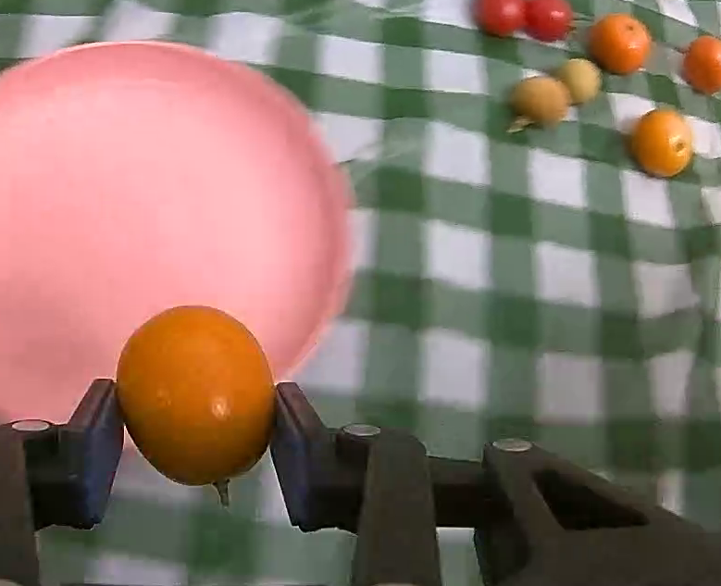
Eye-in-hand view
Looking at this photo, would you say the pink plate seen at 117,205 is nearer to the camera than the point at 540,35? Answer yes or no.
Yes.
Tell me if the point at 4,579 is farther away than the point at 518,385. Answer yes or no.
No.
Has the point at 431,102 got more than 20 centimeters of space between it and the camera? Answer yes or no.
Yes.
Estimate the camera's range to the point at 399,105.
~36.5 centimeters.
